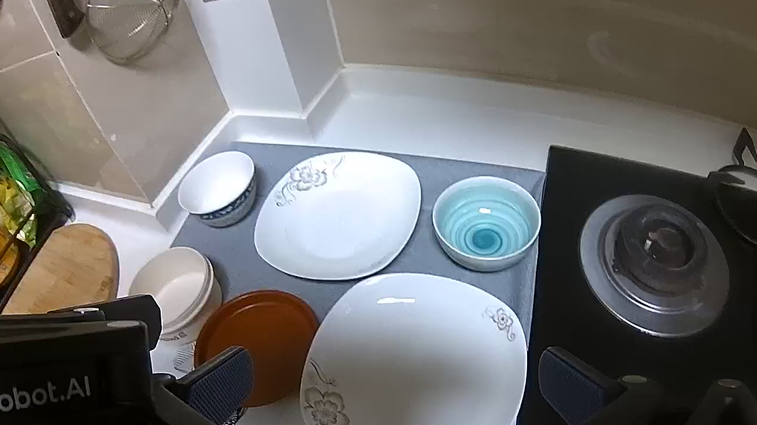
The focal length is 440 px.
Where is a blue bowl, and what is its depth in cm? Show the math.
Location: (487, 222)
Edges: (433, 224), (540, 224)
Apparent span = 540 - 433 = 107 px
Physical span ~ 12.2 cm
Depth = focal length * physical span / apparent span = 440 * 12.2 / 107 = 50.2 cm
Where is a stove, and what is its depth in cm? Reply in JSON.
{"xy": [647, 286], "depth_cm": 43.5}
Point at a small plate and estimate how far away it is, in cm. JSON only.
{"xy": [339, 216], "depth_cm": 56.4}
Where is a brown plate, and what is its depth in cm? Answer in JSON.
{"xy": [270, 323], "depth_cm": 48.2}
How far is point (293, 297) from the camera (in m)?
0.492
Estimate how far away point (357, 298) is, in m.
0.476
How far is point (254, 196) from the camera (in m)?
0.596
